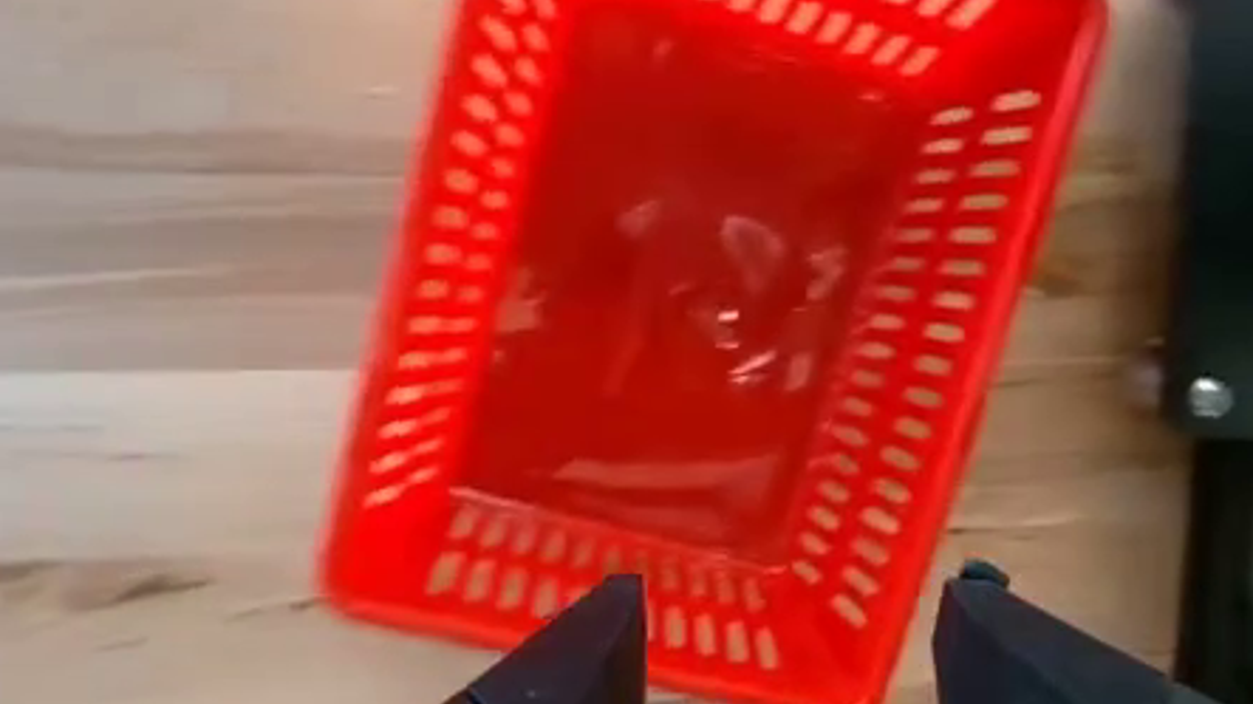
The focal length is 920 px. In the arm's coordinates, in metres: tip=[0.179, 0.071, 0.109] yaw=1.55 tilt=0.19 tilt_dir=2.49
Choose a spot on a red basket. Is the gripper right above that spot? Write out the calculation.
Red basket: pixel (708, 323)
Going straight down, the gripper lands at: (694, 424)
Gap right in the picture ~ 0.004 m
Gap up in the picture ~ 0.025 m
Picture right, in the arm's axes = (cos(yaw), sin(yaw)) = (cos(1.55), sin(1.55)) = (0.021, 1.000)
Picture up, in the arm's axes = (-sin(yaw), cos(yaw)) = (-1.000, 0.021)
Move = gap right * picture right + gap up * picture up = 0.004 * (0.021, 1.000) + 0.025 * (-1.000, 0.021) = (-0.025, 0.005) m
Target = tip + move = (0.179, 0.071) + (-0.025, 0.005) = (0.154, 0.076) m
Length of the move = sqrt((-0.025)**2 + 0.005**2) = 0.025 m
Lined up (within 0.02 m)? 0.025 >= 0.02, so no
